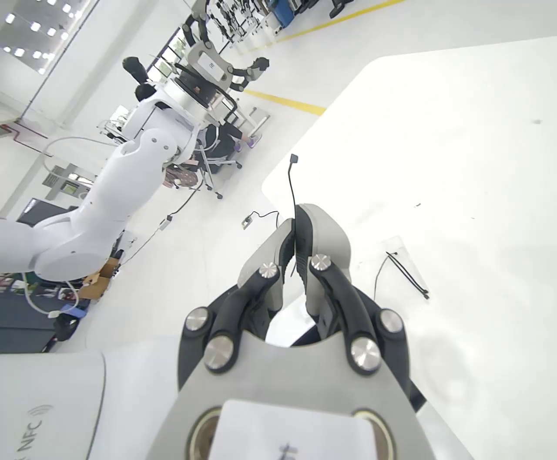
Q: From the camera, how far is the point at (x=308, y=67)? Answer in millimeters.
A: ~2675 millimeters
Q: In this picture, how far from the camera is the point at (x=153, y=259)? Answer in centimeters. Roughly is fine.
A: ~277 centimeters
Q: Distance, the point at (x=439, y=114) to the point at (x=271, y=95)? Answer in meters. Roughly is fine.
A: ~3.16 meters
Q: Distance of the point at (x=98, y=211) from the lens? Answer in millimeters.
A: ~339 millimeters
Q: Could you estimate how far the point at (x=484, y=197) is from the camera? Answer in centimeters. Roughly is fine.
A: ~30 centimeters
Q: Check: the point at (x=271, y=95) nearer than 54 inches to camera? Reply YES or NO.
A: NO
